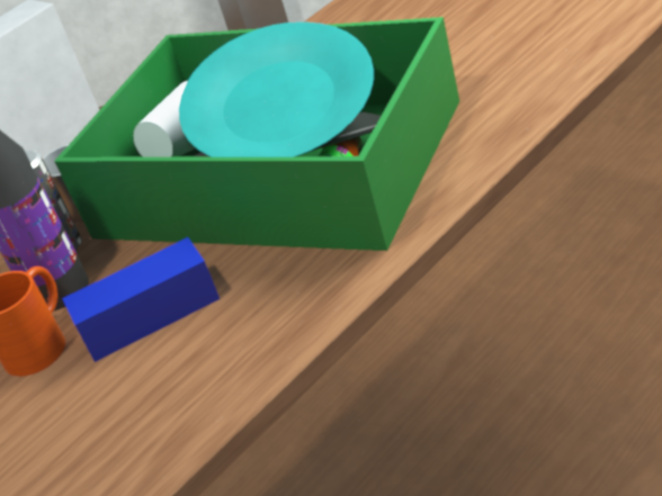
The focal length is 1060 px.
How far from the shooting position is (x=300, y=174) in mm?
1129

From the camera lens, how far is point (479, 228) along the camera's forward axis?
2.70 metres

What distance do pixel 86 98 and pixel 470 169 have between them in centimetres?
161.4

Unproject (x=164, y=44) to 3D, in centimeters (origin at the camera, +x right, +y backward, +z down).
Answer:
(-22.7, -144.4, -27.8)

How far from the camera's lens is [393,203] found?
45.95 inches

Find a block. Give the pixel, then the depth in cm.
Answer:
(141, 299), 111.7 cm

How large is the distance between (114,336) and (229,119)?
0.31 m

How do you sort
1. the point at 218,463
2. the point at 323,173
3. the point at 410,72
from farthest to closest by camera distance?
the point at 410,72 → the point at 323,173 → the point at 218,463

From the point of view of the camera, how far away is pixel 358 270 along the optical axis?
3.749ft

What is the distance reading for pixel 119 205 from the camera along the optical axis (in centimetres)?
126.3

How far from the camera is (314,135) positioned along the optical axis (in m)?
1.21

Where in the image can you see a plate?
(276, 91)

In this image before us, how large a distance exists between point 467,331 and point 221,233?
1275 mm

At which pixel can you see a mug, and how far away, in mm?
(21, 325), 1104 mm

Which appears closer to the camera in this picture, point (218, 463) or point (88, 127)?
point (218, 463)

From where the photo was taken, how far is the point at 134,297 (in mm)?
1112

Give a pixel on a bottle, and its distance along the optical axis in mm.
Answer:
(8, 192), 1126 mm

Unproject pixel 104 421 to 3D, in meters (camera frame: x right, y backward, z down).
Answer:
(-0.228, -1.052, 0.174)

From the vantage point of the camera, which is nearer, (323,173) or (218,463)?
(218,463)

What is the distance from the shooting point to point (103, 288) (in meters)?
1.14

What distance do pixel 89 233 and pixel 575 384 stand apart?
1.24 meters
